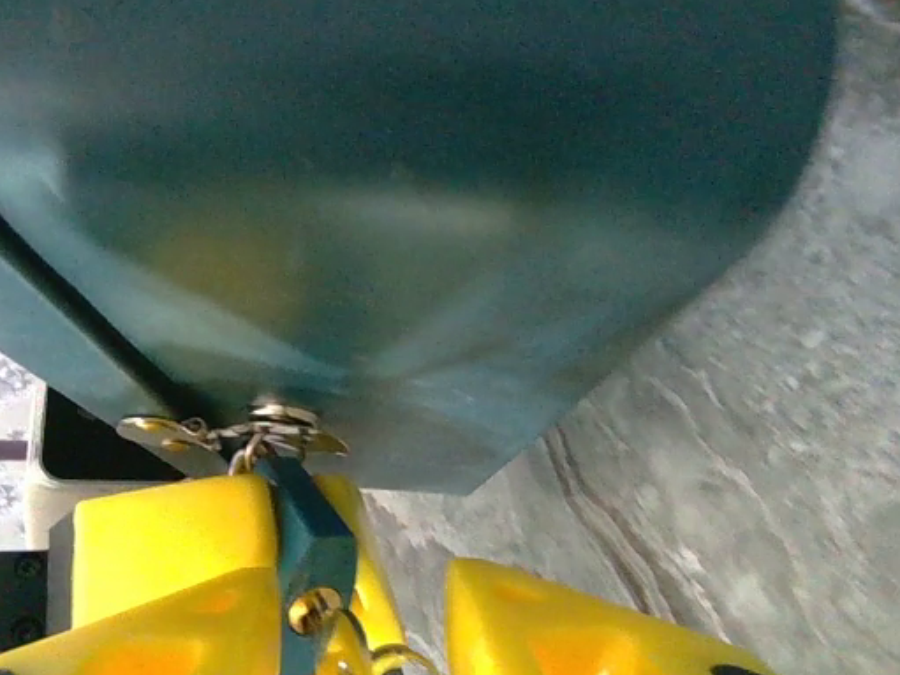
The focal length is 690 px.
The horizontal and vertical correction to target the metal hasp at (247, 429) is 19 mm left and 9 mm up.
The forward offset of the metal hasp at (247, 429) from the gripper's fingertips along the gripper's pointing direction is 28 mm.
